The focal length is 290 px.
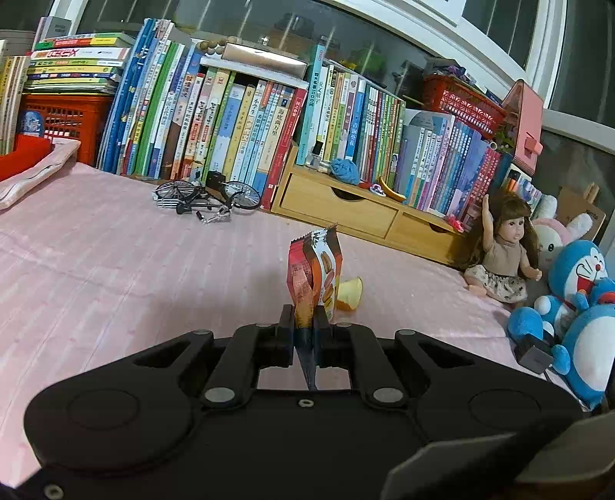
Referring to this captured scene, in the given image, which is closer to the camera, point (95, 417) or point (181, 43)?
point (95, 417)

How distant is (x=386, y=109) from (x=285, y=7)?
0.422 m

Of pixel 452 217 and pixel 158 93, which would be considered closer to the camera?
pixel 158 93

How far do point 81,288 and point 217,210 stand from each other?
26.0 cm

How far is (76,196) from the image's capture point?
0.313m

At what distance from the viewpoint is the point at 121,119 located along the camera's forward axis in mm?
405

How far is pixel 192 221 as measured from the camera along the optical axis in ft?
1.256

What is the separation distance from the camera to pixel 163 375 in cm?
6.2

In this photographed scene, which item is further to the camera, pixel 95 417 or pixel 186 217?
pixel 186 217

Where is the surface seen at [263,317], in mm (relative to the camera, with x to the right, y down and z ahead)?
(-40, 72, 268)

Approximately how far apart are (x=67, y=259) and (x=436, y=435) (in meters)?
0.315

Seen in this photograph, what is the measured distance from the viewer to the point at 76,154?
1.261 feet

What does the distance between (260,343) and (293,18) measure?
2.706ft

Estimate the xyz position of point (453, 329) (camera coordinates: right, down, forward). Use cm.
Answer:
(21.7, 12.6, 36.7)

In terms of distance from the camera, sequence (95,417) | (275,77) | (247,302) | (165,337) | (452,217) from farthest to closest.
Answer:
(452,217), (275,77), (247,302), (165,337), (95,417)

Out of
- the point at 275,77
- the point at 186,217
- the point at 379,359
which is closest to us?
the point at 379,359

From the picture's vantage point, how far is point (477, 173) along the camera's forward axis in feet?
1.973

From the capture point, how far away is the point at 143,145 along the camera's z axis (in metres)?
0.454

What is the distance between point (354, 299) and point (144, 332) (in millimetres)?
232

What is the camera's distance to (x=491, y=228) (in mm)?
526

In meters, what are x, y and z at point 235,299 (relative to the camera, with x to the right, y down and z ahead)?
(-0.070, 0.056, 0.275)

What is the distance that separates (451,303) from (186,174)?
0.540m

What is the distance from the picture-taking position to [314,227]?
53.1cm
